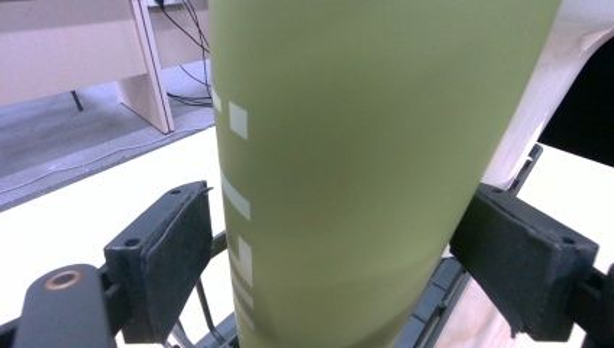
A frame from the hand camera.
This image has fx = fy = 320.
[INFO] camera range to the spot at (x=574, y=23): 10.7 cm
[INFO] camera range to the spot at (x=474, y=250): 8.4 cm
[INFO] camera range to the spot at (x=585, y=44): 11.8 cm
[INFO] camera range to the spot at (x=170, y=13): 138.2 cm
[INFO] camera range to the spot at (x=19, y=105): 184.5 cm
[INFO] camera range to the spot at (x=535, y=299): 6.6 cm
